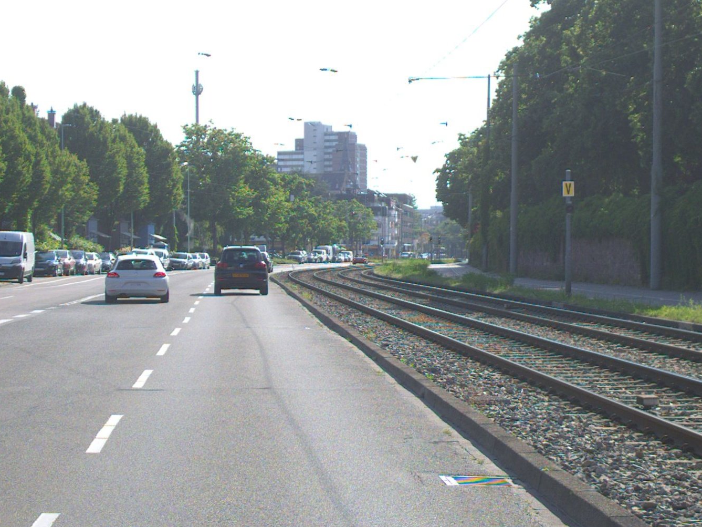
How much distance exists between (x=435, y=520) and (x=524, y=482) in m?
1.98

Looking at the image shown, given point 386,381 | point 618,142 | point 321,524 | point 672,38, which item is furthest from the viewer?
point 618,142

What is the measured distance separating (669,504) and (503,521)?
3.18 feet

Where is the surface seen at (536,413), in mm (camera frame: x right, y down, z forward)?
(1687, 1350, 16362)

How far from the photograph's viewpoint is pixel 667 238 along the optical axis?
59590 mm

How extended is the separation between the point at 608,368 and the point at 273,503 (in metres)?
13.7

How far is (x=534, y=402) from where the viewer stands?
18.0 metres

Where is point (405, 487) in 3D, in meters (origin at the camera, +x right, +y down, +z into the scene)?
(0.35, 1.44, 11.68)

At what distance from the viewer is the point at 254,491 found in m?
11.5

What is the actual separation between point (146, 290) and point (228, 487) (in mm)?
38661

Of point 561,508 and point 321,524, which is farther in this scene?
point 561,508

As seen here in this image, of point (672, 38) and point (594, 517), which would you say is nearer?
point (594, 517)

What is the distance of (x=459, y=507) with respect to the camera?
35.4ft

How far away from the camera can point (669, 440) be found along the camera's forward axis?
14.7m

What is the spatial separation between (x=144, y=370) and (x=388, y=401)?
4669 millimetres

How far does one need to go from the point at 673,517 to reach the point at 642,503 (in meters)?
0.54

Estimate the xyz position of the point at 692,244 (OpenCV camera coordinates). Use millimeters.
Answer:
(10750, -590, 56983)

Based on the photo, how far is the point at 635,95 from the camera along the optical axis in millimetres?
68647

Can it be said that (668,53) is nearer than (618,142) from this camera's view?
Yes

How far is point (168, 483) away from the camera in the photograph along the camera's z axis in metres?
11.8

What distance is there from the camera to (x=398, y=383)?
20.4 metres

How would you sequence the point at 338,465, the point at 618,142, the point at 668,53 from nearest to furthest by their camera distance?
the point at 338,465 < the point at 668,53 < the point at 618,142

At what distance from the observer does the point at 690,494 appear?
10.8m
